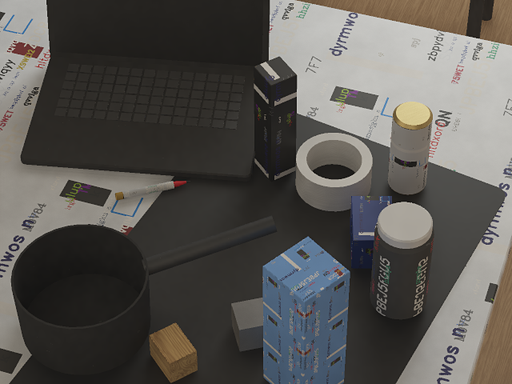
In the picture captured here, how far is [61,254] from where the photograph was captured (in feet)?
6.696

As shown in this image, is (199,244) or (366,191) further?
(366,191)

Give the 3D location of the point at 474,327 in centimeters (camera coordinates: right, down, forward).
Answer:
(27.9, 17.3, 202.1)

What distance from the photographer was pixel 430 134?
6.908 ft

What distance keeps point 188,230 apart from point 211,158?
12.8 centimetres

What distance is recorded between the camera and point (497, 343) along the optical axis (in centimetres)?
296.0

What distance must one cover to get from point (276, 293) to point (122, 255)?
29.1 cm

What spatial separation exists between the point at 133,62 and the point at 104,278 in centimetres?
41.1

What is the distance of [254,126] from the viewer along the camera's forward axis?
225.4 centimetres

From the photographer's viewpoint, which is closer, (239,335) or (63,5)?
(239,335)

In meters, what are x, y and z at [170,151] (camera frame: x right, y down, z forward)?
(-0.121, -0.057, 2.221)

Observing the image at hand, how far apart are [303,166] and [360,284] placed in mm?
190

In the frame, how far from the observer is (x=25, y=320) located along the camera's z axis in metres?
1.938

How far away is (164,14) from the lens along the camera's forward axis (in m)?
2.297

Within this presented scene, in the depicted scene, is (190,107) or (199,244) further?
(190,107)

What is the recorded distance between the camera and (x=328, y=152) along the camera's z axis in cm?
220.1

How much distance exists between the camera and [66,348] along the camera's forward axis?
1.931m
